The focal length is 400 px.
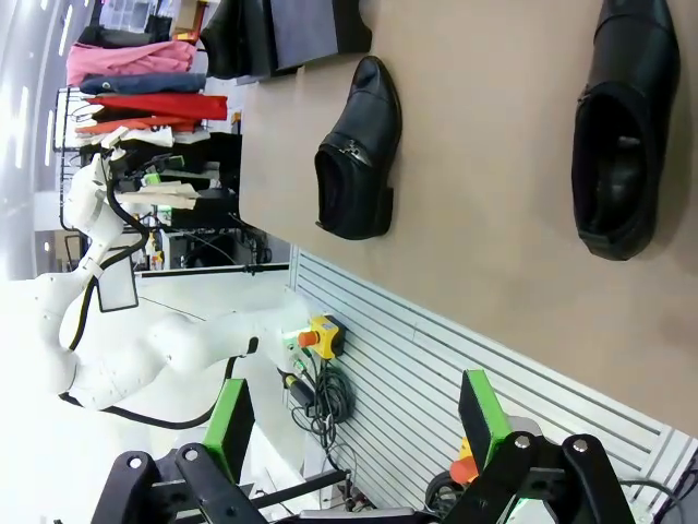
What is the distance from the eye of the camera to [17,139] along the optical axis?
3.626 m

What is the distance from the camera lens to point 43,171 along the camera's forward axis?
473.2cm

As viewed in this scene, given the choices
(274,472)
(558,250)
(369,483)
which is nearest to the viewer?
(558,250)

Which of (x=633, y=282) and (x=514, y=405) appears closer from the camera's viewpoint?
(x=633, y=282)

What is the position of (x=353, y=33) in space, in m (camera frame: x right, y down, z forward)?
(0.009, -0.365, 0.541)

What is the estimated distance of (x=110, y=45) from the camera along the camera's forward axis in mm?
1509

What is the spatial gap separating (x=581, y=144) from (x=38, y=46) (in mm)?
6210

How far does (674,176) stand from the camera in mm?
251

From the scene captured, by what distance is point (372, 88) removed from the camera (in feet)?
1.707

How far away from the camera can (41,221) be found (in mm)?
4864

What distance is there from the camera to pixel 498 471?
0.278 feet

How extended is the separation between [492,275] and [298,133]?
0.515m

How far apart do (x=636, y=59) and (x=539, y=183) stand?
0.174 metres

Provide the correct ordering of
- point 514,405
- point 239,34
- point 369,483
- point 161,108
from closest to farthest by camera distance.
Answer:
point 514,405 < point 239,34 < point 369,483 < point 161,108

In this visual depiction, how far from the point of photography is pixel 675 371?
0.848 feet

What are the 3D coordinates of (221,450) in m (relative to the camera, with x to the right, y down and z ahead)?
(-0.037, 0.054, 0.105)

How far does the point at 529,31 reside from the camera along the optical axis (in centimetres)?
34.6

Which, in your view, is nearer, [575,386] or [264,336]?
[575,386]

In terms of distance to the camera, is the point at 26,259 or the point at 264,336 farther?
the point at 26,259

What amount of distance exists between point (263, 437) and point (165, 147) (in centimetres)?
143.5

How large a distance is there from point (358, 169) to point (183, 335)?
1.912 ft

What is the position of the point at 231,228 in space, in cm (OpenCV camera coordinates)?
(-104.2, -36.1, 344.4)

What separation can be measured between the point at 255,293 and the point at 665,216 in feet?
4.174
